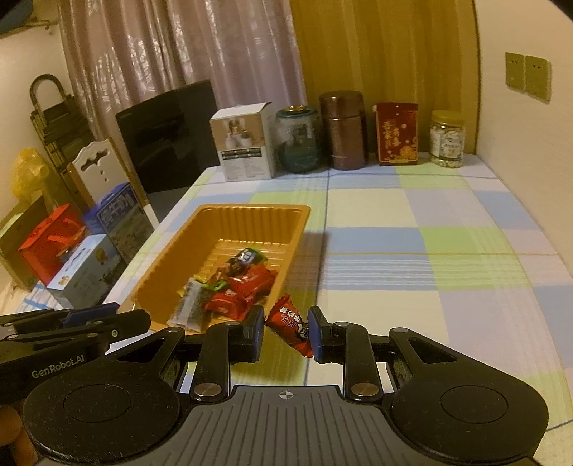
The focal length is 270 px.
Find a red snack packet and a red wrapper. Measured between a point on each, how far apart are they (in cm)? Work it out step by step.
Red snack packet: at (225, 303), depth: about 34.5 cm
Red wrapper: at (253, 285), depth: about 35.0 cm
Gap in the image plane: about 4.4 cm
Depth gap = 35.0 - 34.5 = 0.5 cm
Straight-line distance = sqrt(gap in the image plane^2 + depth gap^2) = sqrt(4.4^2 + 0.5^2) = 4.4 cm
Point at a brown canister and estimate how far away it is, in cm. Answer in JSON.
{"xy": [341, 107], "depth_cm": 55.4}
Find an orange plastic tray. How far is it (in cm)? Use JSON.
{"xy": [217, 230], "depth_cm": 49.2}
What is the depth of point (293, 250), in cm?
35.1
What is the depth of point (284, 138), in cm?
62.0
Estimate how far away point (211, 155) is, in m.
0.961
